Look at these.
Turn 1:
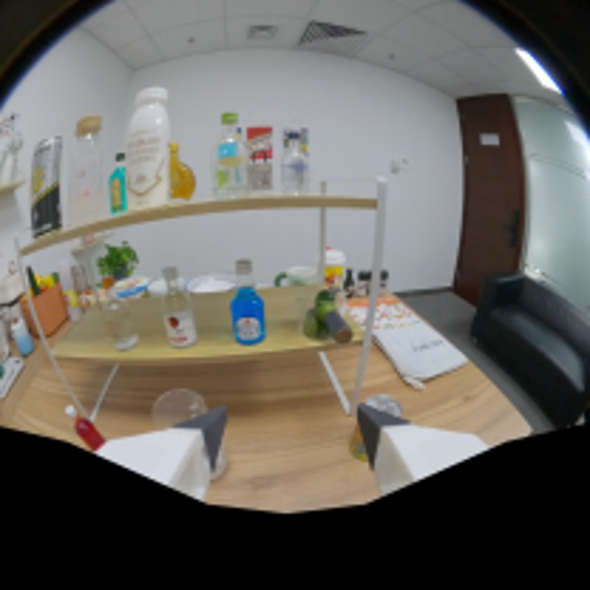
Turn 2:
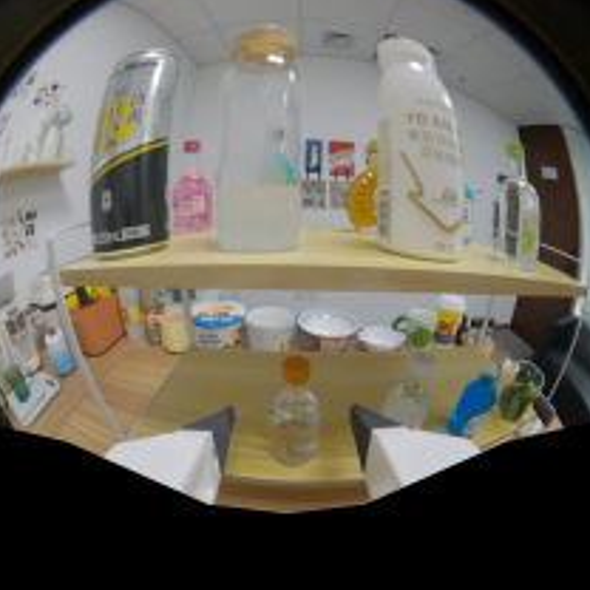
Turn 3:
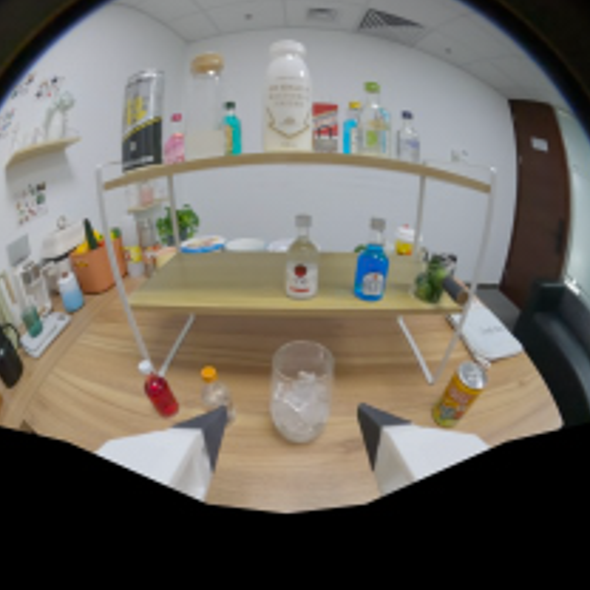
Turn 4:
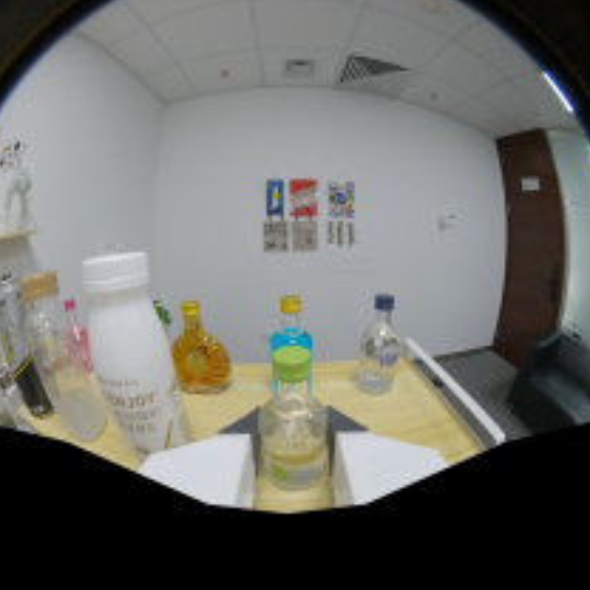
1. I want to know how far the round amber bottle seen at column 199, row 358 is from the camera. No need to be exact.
22 cm
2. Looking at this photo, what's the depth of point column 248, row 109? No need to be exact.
158 cm
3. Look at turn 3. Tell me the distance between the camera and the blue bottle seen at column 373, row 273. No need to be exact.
28 cm
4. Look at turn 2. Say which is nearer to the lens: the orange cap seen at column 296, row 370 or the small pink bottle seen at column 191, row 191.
the orange cap
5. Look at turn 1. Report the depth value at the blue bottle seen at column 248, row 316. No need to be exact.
28 cm
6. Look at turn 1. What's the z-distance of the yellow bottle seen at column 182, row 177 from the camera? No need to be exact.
30 cm
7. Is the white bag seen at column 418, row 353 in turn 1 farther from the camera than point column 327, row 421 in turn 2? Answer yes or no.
yes
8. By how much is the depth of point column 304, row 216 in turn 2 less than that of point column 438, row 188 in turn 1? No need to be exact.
33 cm
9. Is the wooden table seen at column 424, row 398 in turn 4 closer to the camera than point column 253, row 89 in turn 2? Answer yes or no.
no
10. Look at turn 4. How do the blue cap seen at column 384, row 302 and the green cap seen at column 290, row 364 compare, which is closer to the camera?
the green cap
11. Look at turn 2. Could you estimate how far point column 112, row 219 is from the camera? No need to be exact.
10 cm
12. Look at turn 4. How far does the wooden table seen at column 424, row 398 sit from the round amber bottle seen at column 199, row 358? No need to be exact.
23 cm
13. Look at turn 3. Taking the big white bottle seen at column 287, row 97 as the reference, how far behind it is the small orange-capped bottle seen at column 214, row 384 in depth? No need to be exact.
10 cm
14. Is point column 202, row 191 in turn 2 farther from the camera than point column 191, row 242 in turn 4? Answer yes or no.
no
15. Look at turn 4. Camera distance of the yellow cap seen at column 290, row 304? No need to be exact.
21 cm
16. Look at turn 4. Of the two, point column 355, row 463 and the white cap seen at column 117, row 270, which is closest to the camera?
point column 355, row 463
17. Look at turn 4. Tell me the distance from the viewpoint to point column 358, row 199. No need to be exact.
181 cm
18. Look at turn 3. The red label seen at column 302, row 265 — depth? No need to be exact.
28 cm
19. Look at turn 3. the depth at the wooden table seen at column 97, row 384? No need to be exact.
33 cm
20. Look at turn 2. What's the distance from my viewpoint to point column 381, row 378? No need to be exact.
28 cm
